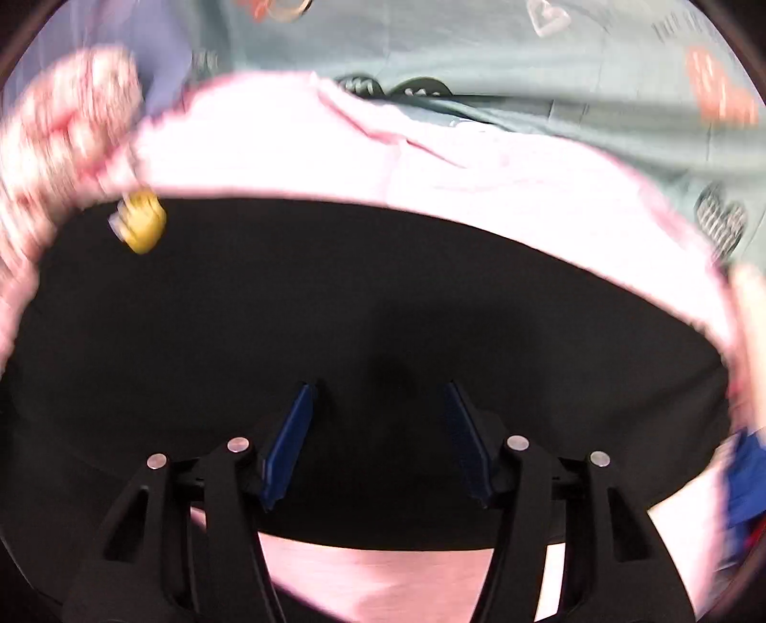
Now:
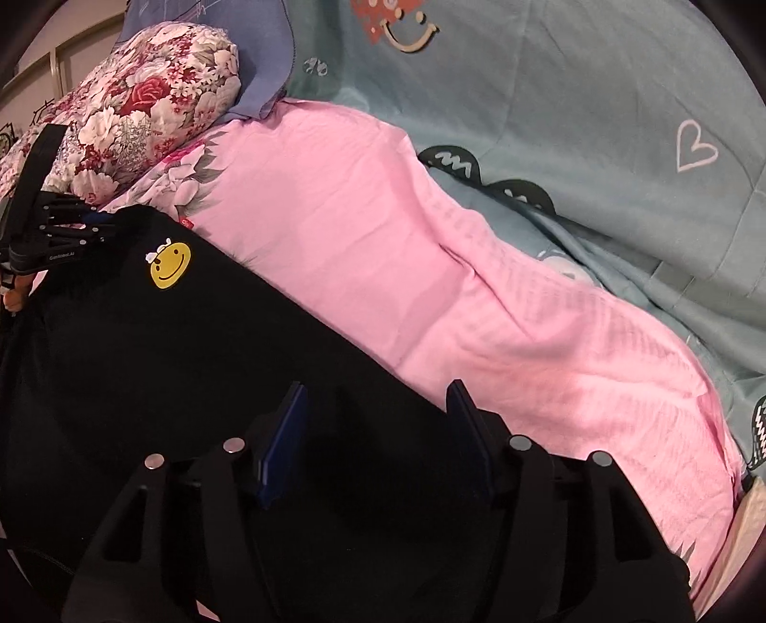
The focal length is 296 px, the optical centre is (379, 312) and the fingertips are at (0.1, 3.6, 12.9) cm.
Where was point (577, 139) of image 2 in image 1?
[450, 37]
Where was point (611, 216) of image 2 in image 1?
[498, 80]
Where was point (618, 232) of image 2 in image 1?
[509, 89]
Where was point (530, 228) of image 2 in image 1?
[434, 112]
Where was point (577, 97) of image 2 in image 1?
[441, 7]
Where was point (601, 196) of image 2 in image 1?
[484, 69]
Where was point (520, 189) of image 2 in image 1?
[417, 85]
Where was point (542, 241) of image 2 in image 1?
[448, 117]
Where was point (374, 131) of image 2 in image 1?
[280, 82]
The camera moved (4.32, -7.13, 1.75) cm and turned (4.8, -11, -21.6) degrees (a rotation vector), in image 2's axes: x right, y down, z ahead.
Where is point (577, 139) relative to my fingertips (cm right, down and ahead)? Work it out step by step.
Match in image 1: (450, 37)
Lens distortion: too large to triangulate
Estimated depth ≈ 17.6 cm
Right of the camera ≈ 16.8 cm
Down from the camera ≈ -14.7 cm
From the fingertips = (right, down, depth) - fingertips = (16.8, -14.7, 17.6) - (0.1, 3.6, 12.9) = (16.7, -18.3, 4.7) cm
Would the fingertips close on that exact spot? no
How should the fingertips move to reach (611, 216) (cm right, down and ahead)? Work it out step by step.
Match in image 1: (498, 80)
Lens distortion: too large to triangulate
Estimated depth ≈ 18.1 cm
Right of the camera ≈ 19.5 cm
Down from the camera ≈ -8.0 cm
From the fingertips = (right, down, depth) - fingertips = (19.5, -8.0, 18.1) - (0.1, 3.6, 12.9) = (19.4, -11.6, 5.2) cm
Would the fingertips close on that exact spot? no
